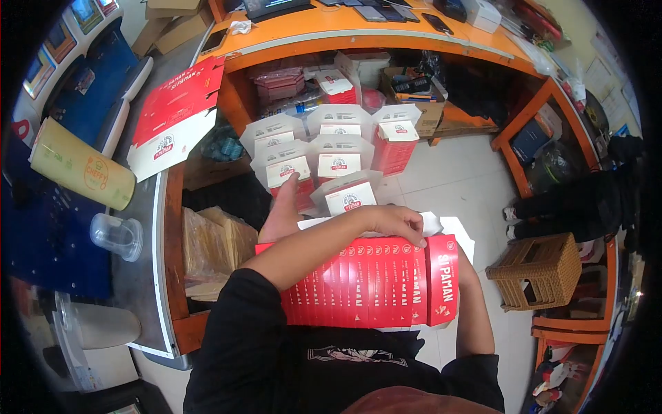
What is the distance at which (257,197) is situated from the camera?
1.148 meters

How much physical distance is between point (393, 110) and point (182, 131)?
819mm

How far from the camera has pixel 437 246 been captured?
0.349m

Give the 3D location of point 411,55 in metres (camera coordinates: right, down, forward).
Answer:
(0.601, -1.060, 1.147)

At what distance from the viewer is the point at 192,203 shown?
1166mm

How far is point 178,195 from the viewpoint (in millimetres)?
408

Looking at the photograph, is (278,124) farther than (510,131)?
No

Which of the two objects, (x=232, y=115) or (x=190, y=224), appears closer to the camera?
(x=190, y=224)

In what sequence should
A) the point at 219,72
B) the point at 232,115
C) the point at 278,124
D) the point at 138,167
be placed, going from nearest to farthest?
the point at 138,167
the point at 219,72
the point at 232,115
the point at 278,124

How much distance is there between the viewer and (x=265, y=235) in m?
0.555

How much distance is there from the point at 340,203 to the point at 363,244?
1.333ft

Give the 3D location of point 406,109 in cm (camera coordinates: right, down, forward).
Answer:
(36.0, -42.8, 83.8)

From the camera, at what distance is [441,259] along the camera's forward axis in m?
0.342

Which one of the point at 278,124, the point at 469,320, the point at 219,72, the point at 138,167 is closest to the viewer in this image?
the point at 469,320

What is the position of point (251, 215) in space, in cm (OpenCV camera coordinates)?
(-43.1, 5.9, 117.9)

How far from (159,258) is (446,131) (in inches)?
58.03

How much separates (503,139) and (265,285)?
5.545 ft

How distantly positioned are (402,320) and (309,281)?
197mm

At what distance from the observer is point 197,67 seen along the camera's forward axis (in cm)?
44.7

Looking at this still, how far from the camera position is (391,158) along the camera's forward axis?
3.230 feet

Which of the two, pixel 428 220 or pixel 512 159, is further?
pixel 512 159

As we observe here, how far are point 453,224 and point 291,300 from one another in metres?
0.407

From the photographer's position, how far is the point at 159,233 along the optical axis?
314 mm
